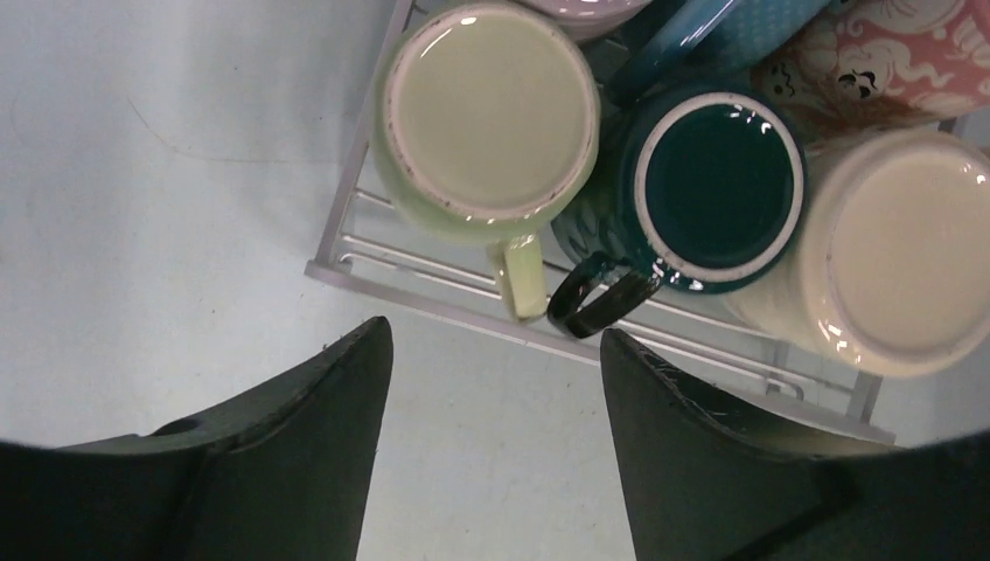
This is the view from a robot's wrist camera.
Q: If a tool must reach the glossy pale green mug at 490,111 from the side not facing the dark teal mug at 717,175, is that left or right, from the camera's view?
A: left
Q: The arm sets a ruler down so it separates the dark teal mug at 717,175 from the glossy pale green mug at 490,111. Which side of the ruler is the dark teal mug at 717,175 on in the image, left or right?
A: right
